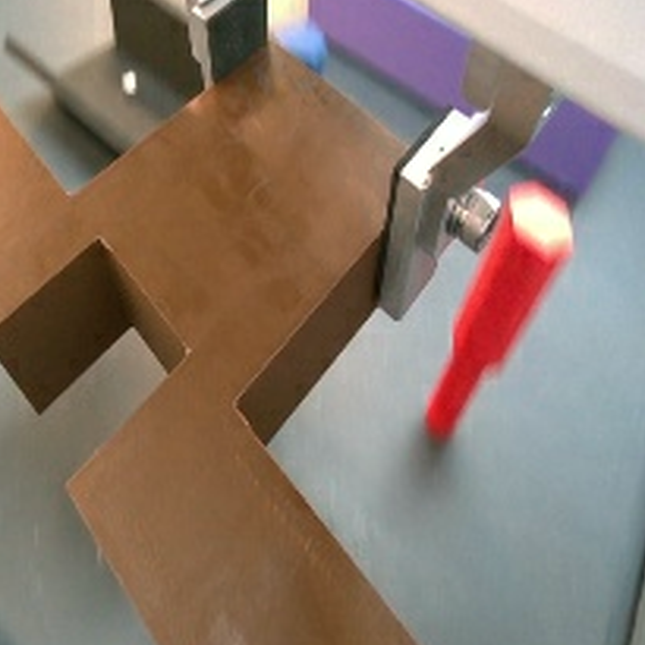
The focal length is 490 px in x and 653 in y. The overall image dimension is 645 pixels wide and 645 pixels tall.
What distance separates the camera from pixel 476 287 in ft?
0.620

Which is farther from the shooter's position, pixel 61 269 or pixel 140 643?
pixel 140 643

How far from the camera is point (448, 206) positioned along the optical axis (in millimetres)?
117

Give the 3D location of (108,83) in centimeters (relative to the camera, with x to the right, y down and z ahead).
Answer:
(-14.6, -12.3, 32.1)

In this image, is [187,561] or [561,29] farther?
[187,561]

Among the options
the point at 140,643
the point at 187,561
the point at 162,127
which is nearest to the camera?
the point at 187,561

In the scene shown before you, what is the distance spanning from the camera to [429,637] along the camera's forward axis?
196 mm

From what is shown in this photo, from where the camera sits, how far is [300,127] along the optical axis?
0.463 ft

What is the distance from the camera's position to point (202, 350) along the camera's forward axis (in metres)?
0.111

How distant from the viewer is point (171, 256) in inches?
4.77

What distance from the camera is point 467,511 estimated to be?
22.4 cm

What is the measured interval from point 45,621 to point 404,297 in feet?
0.518

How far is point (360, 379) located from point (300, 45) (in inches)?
4.74

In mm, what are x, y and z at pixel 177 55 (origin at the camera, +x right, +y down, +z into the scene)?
(-95, -132, 313)

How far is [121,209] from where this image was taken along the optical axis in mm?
127

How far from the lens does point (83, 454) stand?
0.675 ft

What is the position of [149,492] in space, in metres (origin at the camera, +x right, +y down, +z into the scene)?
(-0.035, 0.026, 0.097)

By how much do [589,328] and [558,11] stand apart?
0.853ft

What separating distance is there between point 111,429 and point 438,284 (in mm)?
184

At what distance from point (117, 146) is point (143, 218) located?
149 mm

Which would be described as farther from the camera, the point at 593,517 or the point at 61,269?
the point at 593,517

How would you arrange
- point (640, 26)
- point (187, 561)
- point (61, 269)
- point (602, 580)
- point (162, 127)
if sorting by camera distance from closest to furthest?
point (640, 26) < point (187, 561) < point (61, 269) < point (162, 127) < point (602, 580)

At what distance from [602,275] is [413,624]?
8.27 inches
